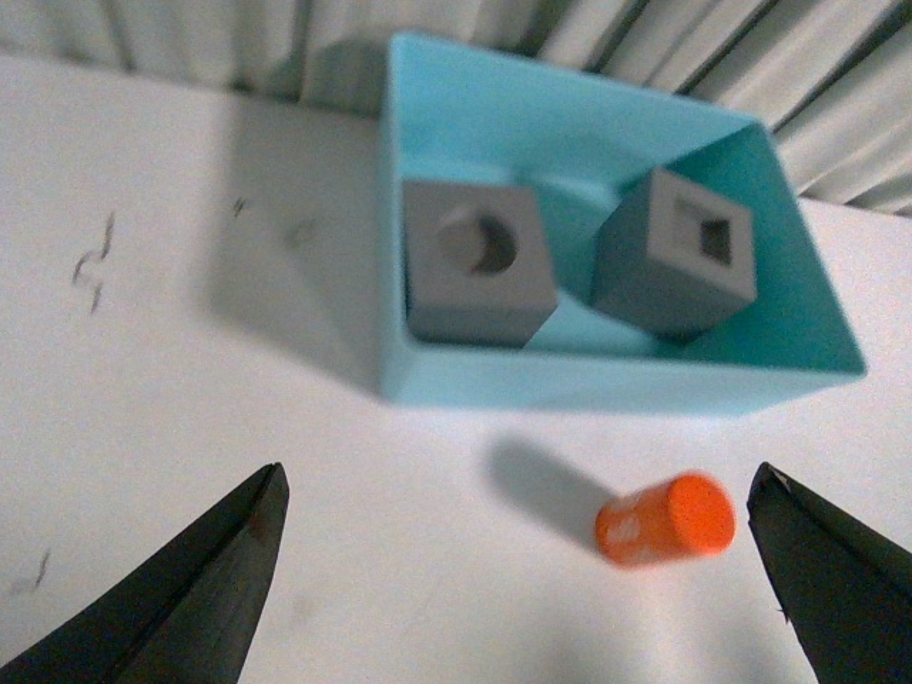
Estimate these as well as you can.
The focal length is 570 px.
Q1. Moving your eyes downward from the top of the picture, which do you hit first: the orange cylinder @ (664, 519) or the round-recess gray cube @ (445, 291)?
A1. the round-recess gray cube

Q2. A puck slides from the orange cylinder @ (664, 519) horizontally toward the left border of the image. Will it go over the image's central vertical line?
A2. yes

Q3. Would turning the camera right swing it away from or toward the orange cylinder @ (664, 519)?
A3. toward

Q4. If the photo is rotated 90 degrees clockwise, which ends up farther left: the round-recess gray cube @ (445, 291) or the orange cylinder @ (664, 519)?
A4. the orange cylinder

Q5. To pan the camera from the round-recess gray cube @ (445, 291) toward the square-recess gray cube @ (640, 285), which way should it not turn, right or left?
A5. left

